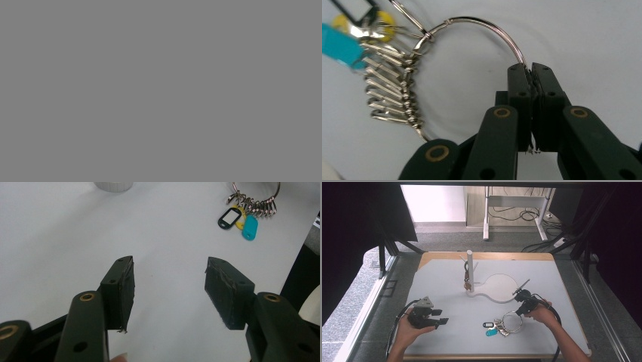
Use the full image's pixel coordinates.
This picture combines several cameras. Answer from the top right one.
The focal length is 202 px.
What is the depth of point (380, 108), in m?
0.15
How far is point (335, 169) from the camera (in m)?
0.16
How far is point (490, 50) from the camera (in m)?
0.14
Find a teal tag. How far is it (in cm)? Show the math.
Position in the image: (338, 45)
Opposite edges: (332, 57), (345, 33)
Apparent size = √((345 - 332)² + (57 - 33)²) = 27 px
True size ≈ 1.9 cm
Depth = focal length × true size / apparent size = 202 × 1.9 / 27 = 14.2 cm
